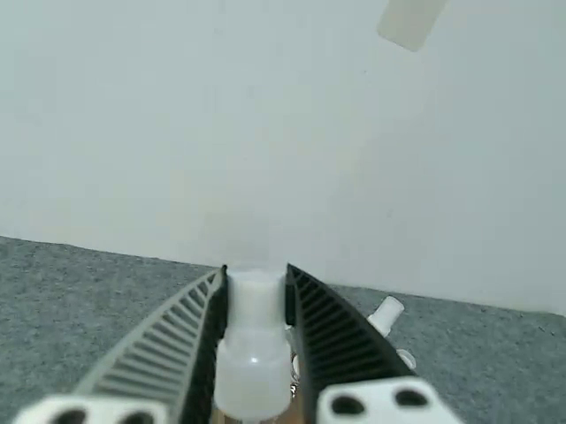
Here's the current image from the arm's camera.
What's the distance from my viewpoint to pixel (414, 283)? Report lengths in mm. Answer in a sentence.
The distance from the camera to pixel (414, 283) comes out to 647 millimeters.
Is pixel (205, 184) further away from the camera than pixel (6, 401)?
Yes
Distance from camera: which is greater, pixel (74, 268) or pixel (516, 299)? Answer in a sentence.
Given pixel (74, 268) and pixel (516, 299), the farther one from the lens is pixel (516, 299).
